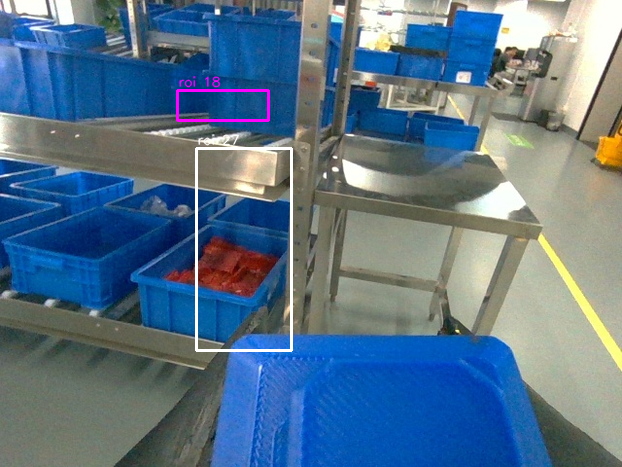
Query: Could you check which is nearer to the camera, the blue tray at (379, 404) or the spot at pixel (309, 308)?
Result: Should be the blue tray at (379, 404).
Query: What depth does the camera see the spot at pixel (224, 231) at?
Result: Maybe 145.5 centimetres.
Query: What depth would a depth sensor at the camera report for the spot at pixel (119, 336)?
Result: I'd estimate 109.3 centimetres.
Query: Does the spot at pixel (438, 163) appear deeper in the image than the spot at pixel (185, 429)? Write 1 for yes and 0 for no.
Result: 1
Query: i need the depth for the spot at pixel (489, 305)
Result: The camera is 104.0 centimetres from the spot at pixel (489, 305).
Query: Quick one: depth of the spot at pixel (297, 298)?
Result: The depth is 109.3 centimetres.
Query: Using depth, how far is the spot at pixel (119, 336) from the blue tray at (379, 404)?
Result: Looks like 119.9 centimetres.
